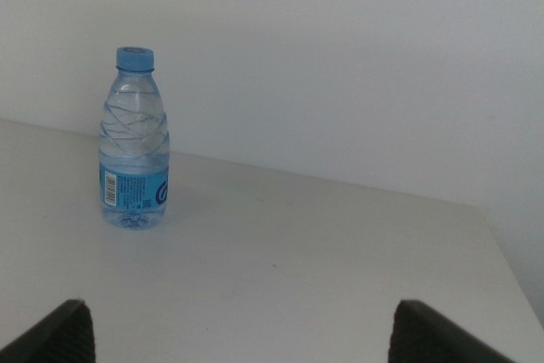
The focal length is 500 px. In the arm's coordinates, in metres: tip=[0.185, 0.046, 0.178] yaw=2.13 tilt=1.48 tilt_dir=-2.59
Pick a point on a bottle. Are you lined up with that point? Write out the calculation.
Bottle: at (134, 137)
Where the gripper would land if it went straight down: below the image
Offset right in the image ~ -0.077 m
Offset up in the image ~ 0.324 m
Image right, in the arm's axes = (cos(yaw), sin(yaw)) = (cos(2.13), sin(2.13)) = (-0.531, 0.848)
Image up, in the arm's axes = (-sin(yaw), cos(yaw)) = (-0.848, -0.531)
Move = offset right * image right + offset up * image up = -0.077 * (-0.531, 0.848) + 0.324 * (-0.848, -0.531) = (-0.234, -0.237) m
Goal = tip + move = (0.185, 0.046) + (-0.234, -0.237) = (-0.049, -0.191) m
Distance to move = sqrt((-0.234)**2 + (-0.237)**2) = 0.333 m
Lined up (within 0.02 m)? 0.333 >= 0.02, so no
